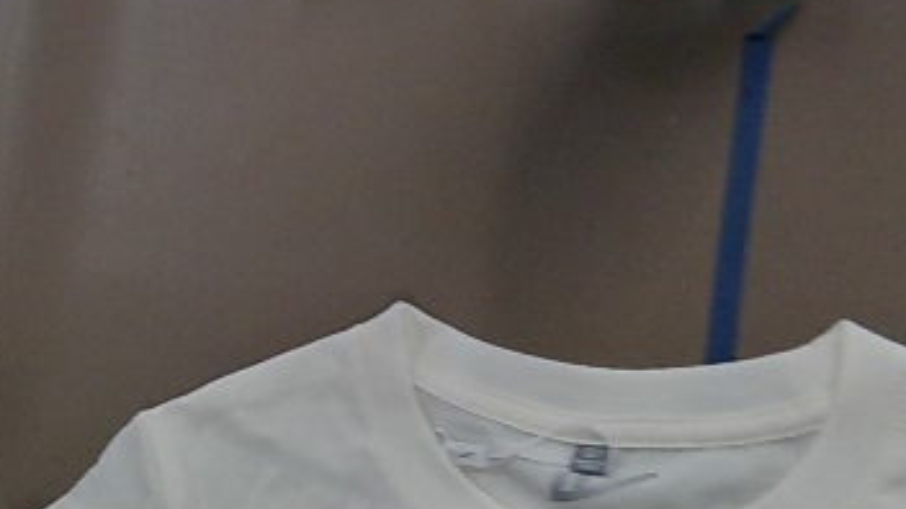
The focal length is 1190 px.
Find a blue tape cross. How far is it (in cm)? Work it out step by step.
Position in the image: (760, 42)
Endpoints: (712, 362), (772, 17)
Span in the image = sqrt((772 - 712)^2 + (362 - 17)^2) = 350 px
Real span: about 12.2 cm
Depth = focal length * real span / span in the image = 1190 * 12.2 / 350 = 41.5 cm
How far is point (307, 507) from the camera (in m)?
0.471
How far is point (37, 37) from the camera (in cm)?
57.8
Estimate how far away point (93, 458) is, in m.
0.524
